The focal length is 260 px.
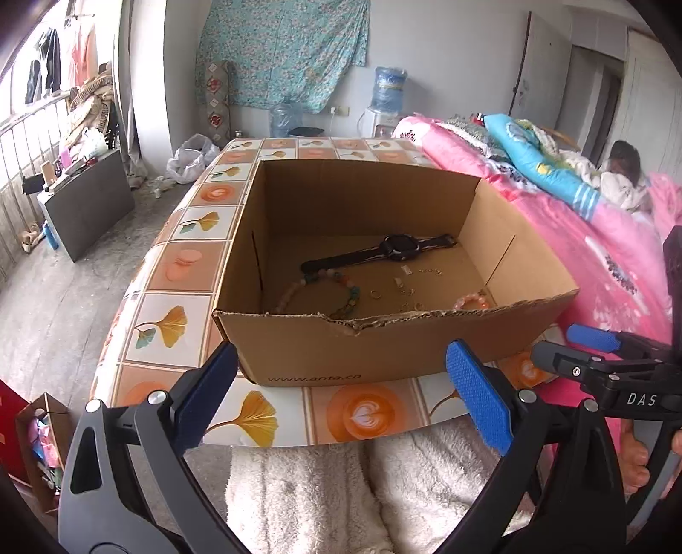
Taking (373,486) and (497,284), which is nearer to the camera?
(373,486)

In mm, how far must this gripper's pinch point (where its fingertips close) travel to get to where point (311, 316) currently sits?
19

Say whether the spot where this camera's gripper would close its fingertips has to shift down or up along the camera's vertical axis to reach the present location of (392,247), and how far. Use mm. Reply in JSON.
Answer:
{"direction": "up", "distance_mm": 67}

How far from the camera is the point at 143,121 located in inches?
45.63

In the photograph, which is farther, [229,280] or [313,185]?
[313,185]

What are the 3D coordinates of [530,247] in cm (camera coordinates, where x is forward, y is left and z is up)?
(23.9, -21.3, 2.7)

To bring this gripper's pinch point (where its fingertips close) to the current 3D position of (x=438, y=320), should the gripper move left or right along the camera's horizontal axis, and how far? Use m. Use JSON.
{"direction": "right", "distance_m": 0.058}

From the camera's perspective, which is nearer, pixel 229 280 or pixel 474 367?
pixel 474 367

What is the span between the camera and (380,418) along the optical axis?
199mm

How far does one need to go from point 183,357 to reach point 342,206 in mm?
261

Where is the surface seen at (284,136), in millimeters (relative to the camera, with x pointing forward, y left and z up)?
(1810, 450, 1054)

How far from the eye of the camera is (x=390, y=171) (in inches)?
12.26

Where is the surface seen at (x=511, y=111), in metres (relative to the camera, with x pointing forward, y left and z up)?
(1.870, -1.709, 1.623)

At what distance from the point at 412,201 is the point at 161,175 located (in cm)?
180.4

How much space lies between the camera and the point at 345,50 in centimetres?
152.0

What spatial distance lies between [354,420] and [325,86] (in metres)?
2.23

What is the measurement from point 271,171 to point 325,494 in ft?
1.15

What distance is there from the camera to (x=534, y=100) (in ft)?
5.71

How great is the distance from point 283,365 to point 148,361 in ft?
0.52

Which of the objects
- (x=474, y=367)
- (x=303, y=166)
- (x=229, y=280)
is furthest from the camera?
(x=303, y=166)

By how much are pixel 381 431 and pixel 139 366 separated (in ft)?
0.79

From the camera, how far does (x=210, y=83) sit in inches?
54.29

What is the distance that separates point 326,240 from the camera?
356 mm

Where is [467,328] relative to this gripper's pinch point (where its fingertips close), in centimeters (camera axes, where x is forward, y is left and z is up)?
(3.4, -8.8, -0.5)

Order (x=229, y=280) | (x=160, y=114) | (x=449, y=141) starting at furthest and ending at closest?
(x=160, y=114)
(x=449, y=141)
(x=229, y=280)

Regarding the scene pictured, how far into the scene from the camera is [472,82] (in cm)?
172.8

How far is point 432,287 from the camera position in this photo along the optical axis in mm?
316
